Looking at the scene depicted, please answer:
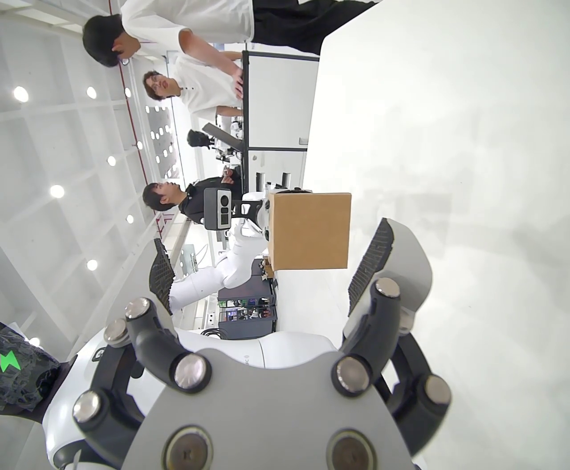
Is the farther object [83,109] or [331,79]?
[83,109]

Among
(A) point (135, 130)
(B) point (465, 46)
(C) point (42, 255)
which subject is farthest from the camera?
(A) point (135, 130)

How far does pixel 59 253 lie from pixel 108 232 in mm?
1437

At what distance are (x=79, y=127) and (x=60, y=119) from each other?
0.48 m

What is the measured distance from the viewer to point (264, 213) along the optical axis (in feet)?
1.21

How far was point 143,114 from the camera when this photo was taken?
6957 millimetres

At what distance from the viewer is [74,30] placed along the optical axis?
4111 mm

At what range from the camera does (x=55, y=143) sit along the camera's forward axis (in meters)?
4.38

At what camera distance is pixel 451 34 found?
0.734 feet

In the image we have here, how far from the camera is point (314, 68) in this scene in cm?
87.3

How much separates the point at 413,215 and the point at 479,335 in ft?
0.54

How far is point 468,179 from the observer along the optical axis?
0.735 feet

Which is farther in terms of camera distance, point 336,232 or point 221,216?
point 221,216

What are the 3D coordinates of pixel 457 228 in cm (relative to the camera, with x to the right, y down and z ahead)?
(21.6, 0.0, 24.1)

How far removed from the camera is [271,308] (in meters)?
5.60

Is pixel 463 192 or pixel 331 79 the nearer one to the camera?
pixel 463 192

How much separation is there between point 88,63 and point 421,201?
25.922 feet

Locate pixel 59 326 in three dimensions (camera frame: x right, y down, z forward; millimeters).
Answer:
(-4701, 2123, 4440)

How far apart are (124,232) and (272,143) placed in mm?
7147

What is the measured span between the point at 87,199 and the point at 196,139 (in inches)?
189.85

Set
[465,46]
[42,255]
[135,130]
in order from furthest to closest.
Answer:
[135,130] > [42,255] > [465,46]

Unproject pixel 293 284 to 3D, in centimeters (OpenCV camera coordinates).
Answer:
(31.0, 95.8, 367.9)

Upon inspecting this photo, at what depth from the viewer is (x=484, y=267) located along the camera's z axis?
20.9 centimetres
